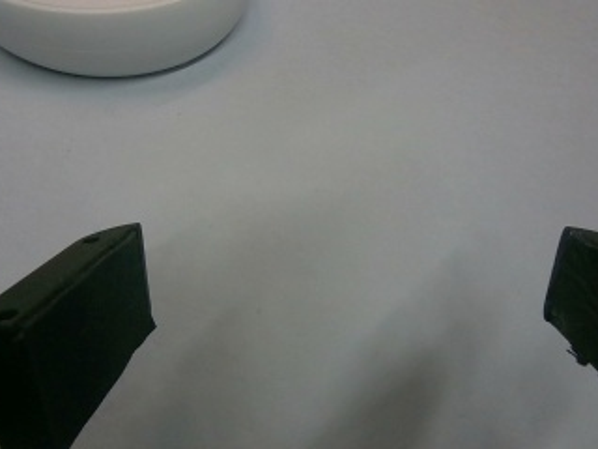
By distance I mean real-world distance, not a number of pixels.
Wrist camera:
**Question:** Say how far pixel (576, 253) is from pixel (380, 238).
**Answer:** about 6.8cm

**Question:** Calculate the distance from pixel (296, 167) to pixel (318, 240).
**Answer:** about 3.2cm

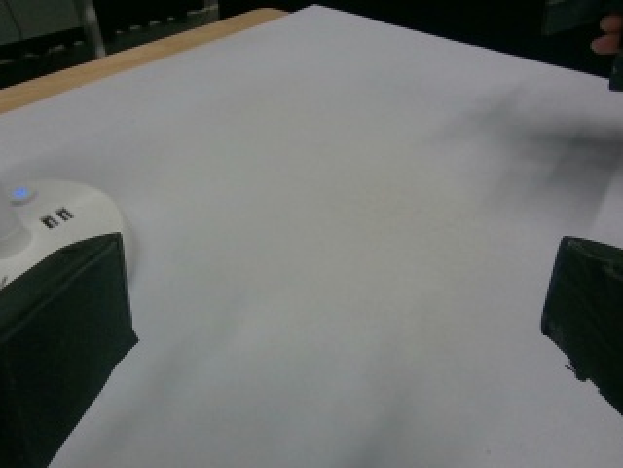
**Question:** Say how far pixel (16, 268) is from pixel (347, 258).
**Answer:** about 17.7cm

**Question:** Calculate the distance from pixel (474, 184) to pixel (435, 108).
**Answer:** about 12.6cm

